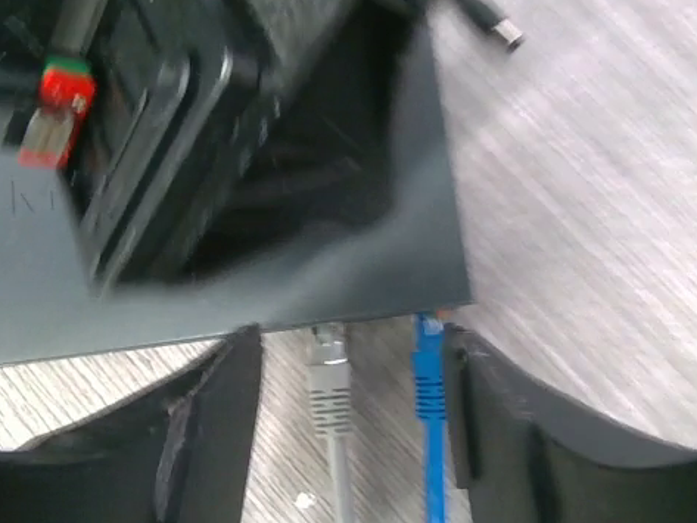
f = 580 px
The spot at pixel [183, 142] is how far from the camera? (in cm) about 7.8 cm
The spot at pixel [249, 227] is how far from the camera? (in cm) about 11.9 cm
The spot at pixel [223, 176] is how far from the camera? (in cm) about 8.2 cm
